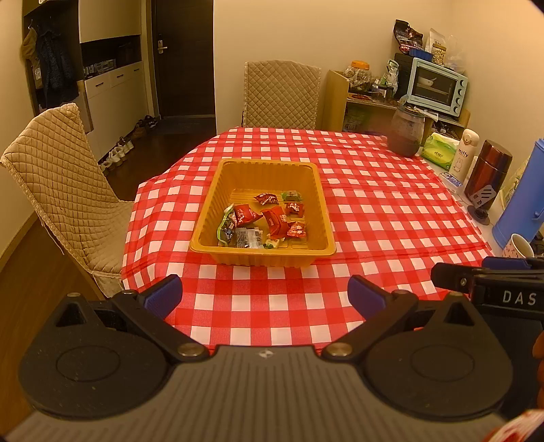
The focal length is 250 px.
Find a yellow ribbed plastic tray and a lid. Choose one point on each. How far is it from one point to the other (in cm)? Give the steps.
Yellow ribbed plastic tray: at (238, 180), depth ~ 57.0 cm
Lid: at (361, 65), depth ~ 125.0 cm
Offset in the image plane ~ 103.8 cm
Depth offset = 125.0 - 57.0 = 68.0 cm
Total distance = sqrt(offset in the image plane**2 + depth offset**2) = sqrt(103.8**2 + 68.0**2) = 124.1 cm
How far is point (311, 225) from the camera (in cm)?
46.2
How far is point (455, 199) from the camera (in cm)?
59.2
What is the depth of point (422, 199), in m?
0.58
